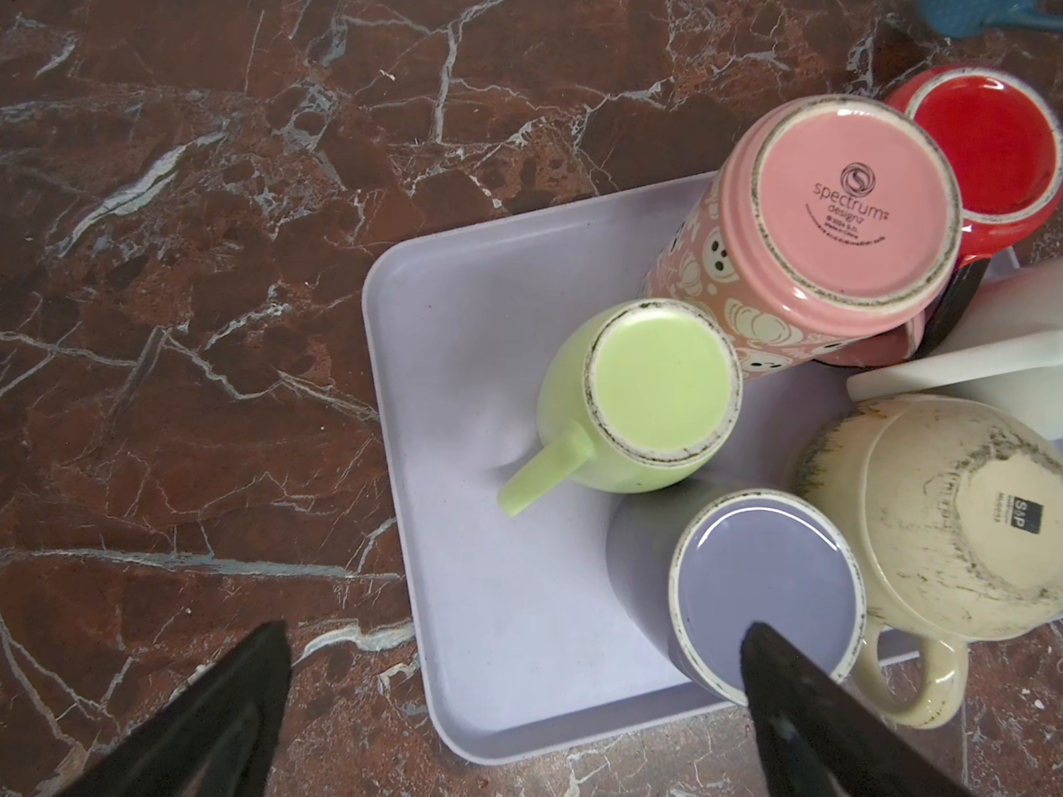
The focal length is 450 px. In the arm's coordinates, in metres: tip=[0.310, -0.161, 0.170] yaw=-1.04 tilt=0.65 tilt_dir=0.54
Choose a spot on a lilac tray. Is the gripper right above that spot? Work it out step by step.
Lilac tray: pixel (543, 671)
Spot straight below the gripper: (517, 551)
Error right in the picture ≈ 0.014 m
Error up in the picture ≈ -0.058 m
Picture right, in the arm's axes = (cos(yaw), sin(yaw)) = (cos(-1.04), sin(-1.04)) = (0.506, -0.862)
Picture up, in the arm's axes = (-sin(yaw), cos(yaw)) = (0.862, 0.506)
Move = error right × picture right + error up × picture up = 0.014 × (0.506, -0.862) + (-0.058) × (0.862, 0.506) = (-0.043, -0.041) m
New position = tip + move = (0.310, -0.161) + (-0.043, -0.041) = (0.267, -0.202) m
Distance to move = √((-0.043)² + (-0.041)²) = 0.059 m
Lined up (within 0.02 m)? 0.059 ≥ 0.02, so no
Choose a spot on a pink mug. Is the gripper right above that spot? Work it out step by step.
Pink mug: pixel (812, 250)
Spot straight below the gripper: (517, 551)
Error right in the picture ≈ 0.103 m
Error up in the picture ≈ 0.108 m
Picture right, in the arm's axes = (cos(yaw), sin(yaw)) = (cos(-1.04), sin(-1.04)) = (0.506, -0.862)
Picture up, in the arm's axes = (-sin(yaw), cos(yaw)) = (0.862, 0.506)
Move = error right × picture right + error up × picture up = 0.103 × (0.506, -0.862) + 0.108 × (0.862, 0.506) = (0.145, -0.034) m
New position = tip + move = (0.310, -0.161) + (0.145, -0.034) = (0.455, -0.195) m
Distance to move = √(0.145² + (-0.034)²) = 0.149 m
Lined up (within 0.02 m)? 0.149 ≥ 0.02, so no
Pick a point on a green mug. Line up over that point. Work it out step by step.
Green mug: pixel (640, 388)
Spot straight below the gripper: (517, 551)
Error right in the picture ≈ 0.044 m
Error up in the picture ≈ 0.066 m
Picture right, in the arm's axes = (cos(yaw), sin(yaw)) = (cos(-1.04), sin(-1.04)) = (0.506, -0.862)
Picture up, in the arm's axes = (-sin(yaw), cos(yaw)) = (0.862, 0.506)
Move = error right × picture right + error up × picture up = 0.044 × (0.506, -0.862) + 0.066 × (0.862, 0.506) = (0.079, -0.005) m
New position = tip + move = (0.310, -0.161) + (0.079, -0.005) = (0.389, -0.166) m
Distance to move = √(0.079² + (-0.005)²) = 0.079 m
Lined up already (within 0.02 m)? 0.079 ≥ 0.02, so no
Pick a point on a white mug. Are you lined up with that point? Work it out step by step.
White mug: pixel (1052, 350)
Spot straight below the gripper: (517, 551)
Error right in the picture ≈ 0.217 m
Error up in the picture ≈ 0.083 m
Picture right, in the arm's axes = (cos(yaw), sin(yaw)) = (cos(-1.04), sin(-1.04)) = (0.506, -0.862)
Picture up, in the arm's axes = (-sin(yaw), cos(yaw)) = (0.862, 0.506)
Move = error right × picture right + error up × picture up = 0.217 × (0.506, -0.862) + 0.083 × (0.862, 0.506) = (0.181, -0.145) m
New position = tip + move = (0.310, -0.161) + (0.181, -0.145) = (0.491, -0.306) m
Distance to move = √(0.181² + (-0.145)²) = 0.232 m
Lined up (within 0.02 m)? 0.232 ≥ 0.02, so no
